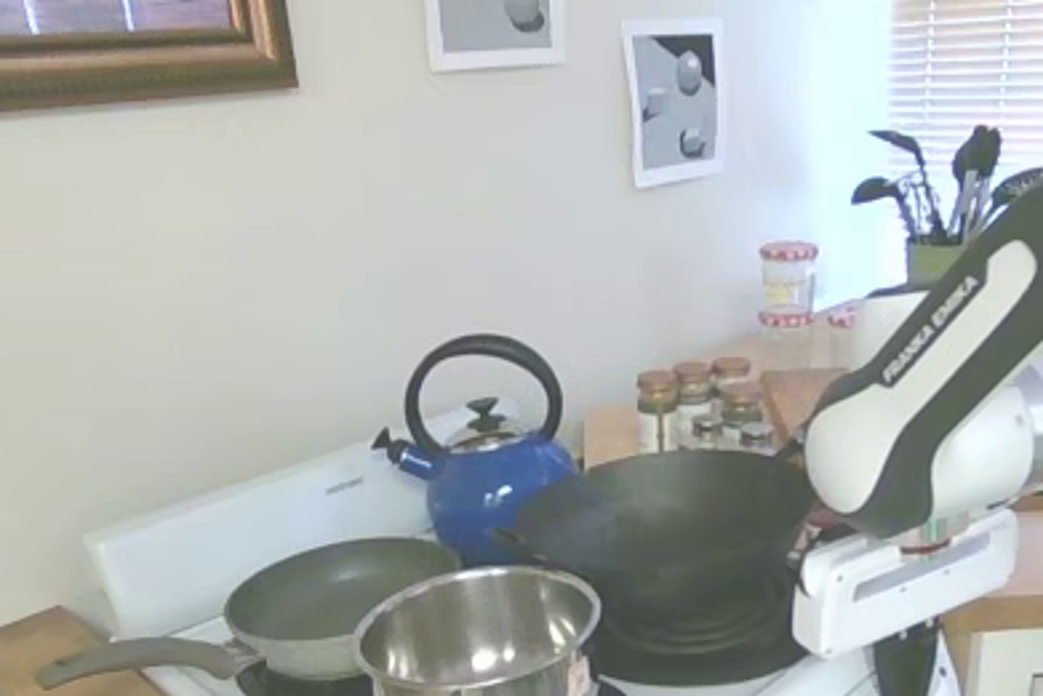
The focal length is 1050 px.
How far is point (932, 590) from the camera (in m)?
0.781
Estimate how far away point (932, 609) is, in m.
0.786
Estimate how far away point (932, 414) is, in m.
0.555
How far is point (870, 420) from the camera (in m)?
0.591
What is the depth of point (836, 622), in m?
0.741
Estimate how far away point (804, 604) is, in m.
0.746
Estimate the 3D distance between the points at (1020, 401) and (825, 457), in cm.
11.7
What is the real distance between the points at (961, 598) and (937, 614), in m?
0.022
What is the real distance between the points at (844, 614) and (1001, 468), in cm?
17.6
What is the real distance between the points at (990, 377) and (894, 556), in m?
0.251
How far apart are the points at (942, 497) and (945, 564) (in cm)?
19.9
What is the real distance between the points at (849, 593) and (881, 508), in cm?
15.3
